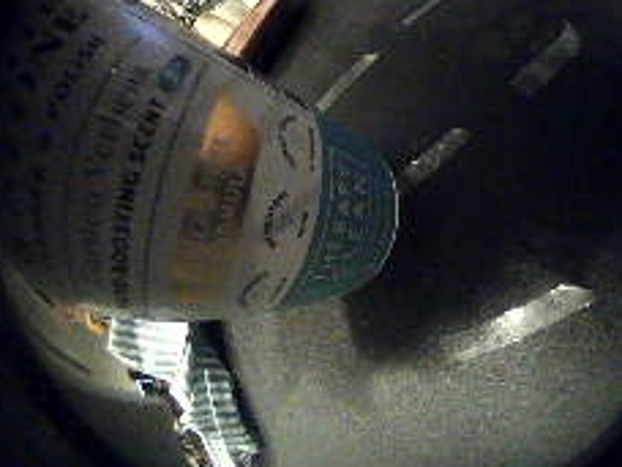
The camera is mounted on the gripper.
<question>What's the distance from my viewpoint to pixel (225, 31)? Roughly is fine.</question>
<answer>Around 0.28 m.</answer>
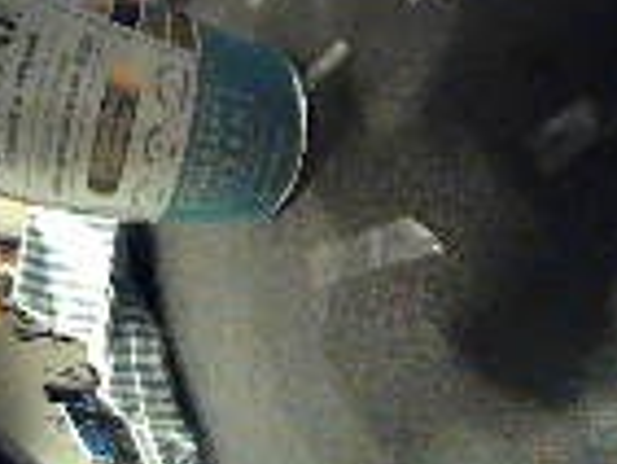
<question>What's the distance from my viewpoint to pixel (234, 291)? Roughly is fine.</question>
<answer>Around 0.16 m.</answer>
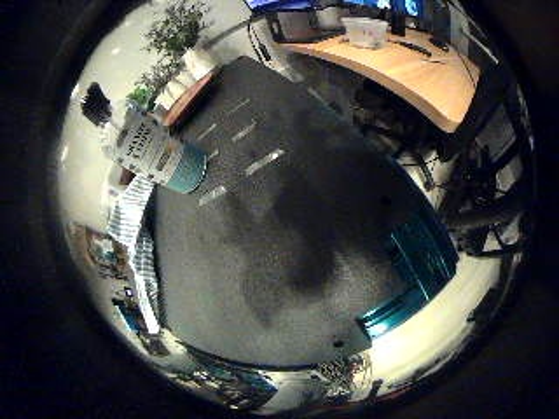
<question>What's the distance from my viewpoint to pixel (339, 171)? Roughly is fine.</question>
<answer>Around 0.11 m.</answer>
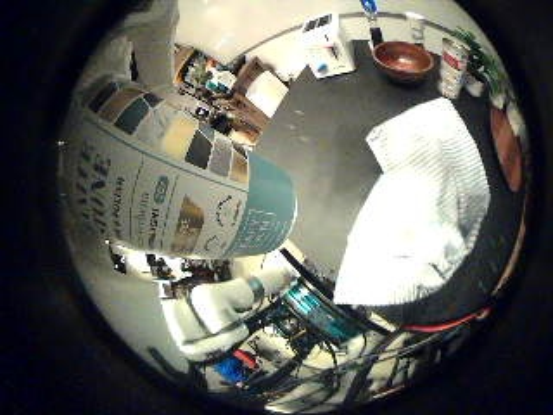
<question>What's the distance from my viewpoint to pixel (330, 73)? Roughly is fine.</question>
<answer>Around 0.41 m.</answer>
